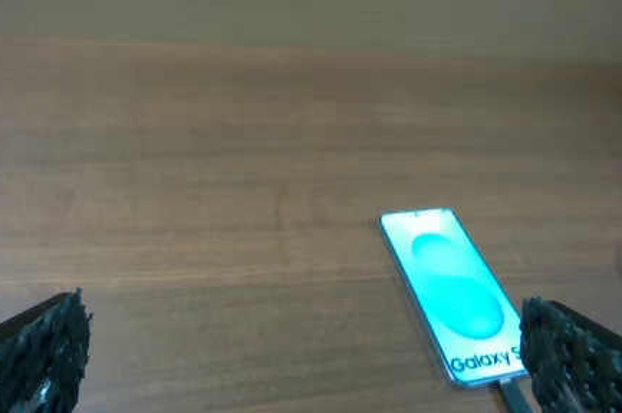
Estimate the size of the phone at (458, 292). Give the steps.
True span ≈ 14.3 cm
Endpoints: (422, 211), (498, 380)
Apparent span = √((498 - 422)² + (380 - 211)²) = 185 px
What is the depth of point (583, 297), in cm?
36.0
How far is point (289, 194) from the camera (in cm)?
40.9
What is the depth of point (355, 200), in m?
0.413
